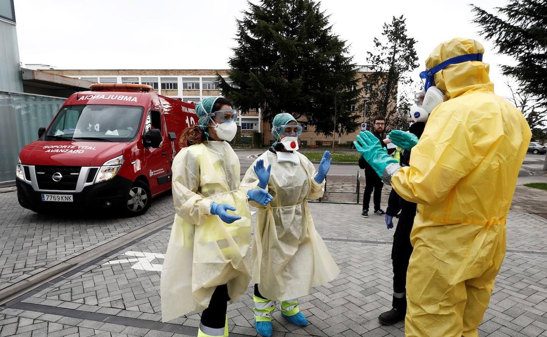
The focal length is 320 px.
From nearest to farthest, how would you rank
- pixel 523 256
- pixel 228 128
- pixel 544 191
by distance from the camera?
pixel 228 128
pixel 523 256
pixel 544 191

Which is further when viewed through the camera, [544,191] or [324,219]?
[544,191]

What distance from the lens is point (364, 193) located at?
722 centimetres

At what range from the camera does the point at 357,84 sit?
31547mm

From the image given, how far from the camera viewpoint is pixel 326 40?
29.8 meters

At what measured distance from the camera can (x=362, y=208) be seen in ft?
25.2

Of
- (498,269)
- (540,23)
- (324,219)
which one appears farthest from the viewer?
(540,23)

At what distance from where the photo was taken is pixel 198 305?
7.16ft

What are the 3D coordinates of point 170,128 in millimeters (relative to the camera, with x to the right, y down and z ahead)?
(-2730, -1077, 8477)

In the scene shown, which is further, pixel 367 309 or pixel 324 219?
pixel 324 219

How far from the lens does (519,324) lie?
297 centimetres

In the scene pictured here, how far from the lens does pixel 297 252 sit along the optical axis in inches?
115

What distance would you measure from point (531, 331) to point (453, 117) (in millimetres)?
2537

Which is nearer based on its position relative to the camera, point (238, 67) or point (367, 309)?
point (367, 309)

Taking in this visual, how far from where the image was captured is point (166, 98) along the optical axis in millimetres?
8562

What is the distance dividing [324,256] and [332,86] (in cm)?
2867

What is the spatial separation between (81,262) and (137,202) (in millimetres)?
2529

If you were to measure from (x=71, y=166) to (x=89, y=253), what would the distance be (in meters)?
1.94

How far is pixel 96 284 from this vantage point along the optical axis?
12.2 feet

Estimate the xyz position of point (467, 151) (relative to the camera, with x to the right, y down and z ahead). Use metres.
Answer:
(0.95, -0.08, 1.57)

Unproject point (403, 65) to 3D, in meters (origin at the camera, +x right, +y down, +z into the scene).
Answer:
(10.24, -8.10, 25.16)

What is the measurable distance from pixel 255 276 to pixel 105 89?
7329 millimetres

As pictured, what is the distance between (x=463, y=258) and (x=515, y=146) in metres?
0.63
